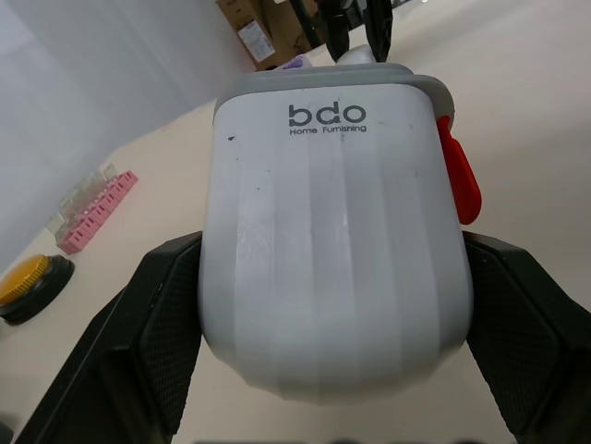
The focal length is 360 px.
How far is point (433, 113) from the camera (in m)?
0.10
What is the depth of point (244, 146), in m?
0.09
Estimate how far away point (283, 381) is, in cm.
7.1
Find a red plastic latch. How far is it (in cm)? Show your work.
Pixel: (464, 185)
Edges: (448, 116), (473, 221)
Apparent size = sqrt((473 - 448)^2 + (221 - 116)^2) = 108 px
Real size: about 3.2 cm
Depth = focal length * real size / apparent size = 360 * 3.2 / 108 = 10.7 cm
